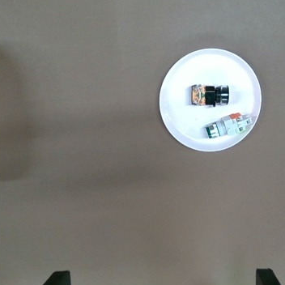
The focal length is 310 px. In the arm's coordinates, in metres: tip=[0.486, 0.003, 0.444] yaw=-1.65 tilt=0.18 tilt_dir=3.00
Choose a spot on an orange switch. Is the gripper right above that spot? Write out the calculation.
Orange switch: pixel (209, 96)
Where the gripper would land: (178, 125)
Offset right in the picture: about 0.055 m
Offset up in the picture: about 0.056 m
Picture right, in the arm's axes = (cos(yaw), sin(yaw)) = (cos(-1.65), sin(-1.65)) = (-0.079, -0.997)
Picture up, in the arm's axes = (-sin(yaw), cos(yaw)) = (0.997, -0.079)
Move = offset right * picture right + offset up * picture up = 0.055 * (-0.079, -0.997) + 0.056 * (0.997, -0.079) = (0.051, -0.059) m
Goal = tip + move = (0.486, 0.003) + (0.051, -0.059) = (0.537, -0.056) m
Distance to move = sqrt(0.051^2 + (-0.059)^2) = 0.078 m
Lined up (within 0.02 m)? 0.078 >= 0.02, so no
